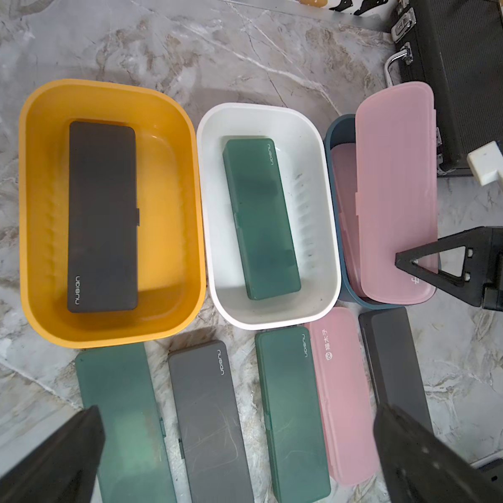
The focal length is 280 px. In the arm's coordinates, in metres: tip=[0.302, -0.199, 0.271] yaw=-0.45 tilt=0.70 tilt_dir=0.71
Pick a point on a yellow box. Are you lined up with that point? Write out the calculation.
Yellow box: pixel (28, 209)
Going straight down, the gripper lands at: (171, 341)
Gap right in the picture ≈ -0.136 m
Gap up in the picture ≈ 0.121 m
Picture right, in the arm's axes = (cos(yaw), sin(yaw)) = (cos(-0.45), sin(-0.45)) = (0.900, -0.435)
Picture up, in the arm's axes = (-sin(yaw), cos(yaw)) = (0.435, 0.900)
Move = gap right * picture right + gap up * picture up = -0.136 * (0.900, -0.435) + 0.121 * (0.435, 0.900) = (-0.070, 0.168) m
Goal = tip + move = (0.302, -0.199) + (-0.070, 0.168) = (0.232, -0.031) m
Distance to move = sqrt((-0.070)^2 + 0.168^2) = 0.182 m
Lined up (within 0.02 m)? 0.182 >= 0.02, so no
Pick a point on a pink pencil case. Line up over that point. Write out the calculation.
Pink pencil case: pixel (393, 187)
Going straight down, the gripper lands at: (171, 341)
Gap right in the picture ≈ 0.217 m
Gap up in the picture ≈ 0.155 m
Picture right, in the arm's axes = (cos(yaw), sin(yaw)) = (cos(-0.45), sin(-0.45)) = (0.900, -0.435)
Picture up, in the arm's axes = (-sin(yaw), cos(yaw)) = (0.435, 0.900)
Move = gap right * picture right + gap up * picture up = 0.217 * (0.900, -0.435) + 0.155 * (0.435, 0.900) = (0.263, 0.045) m
Goal = tip + move = (0.302, -0.199) + (0.263, 0.045) = (0.565, -0.154) m
Distance to move = sqrt(0.263^2 + 0.045^2) = 0.267 m
Lined up before moving (within 0.02 m)? 0.267 >= 0.02, so no
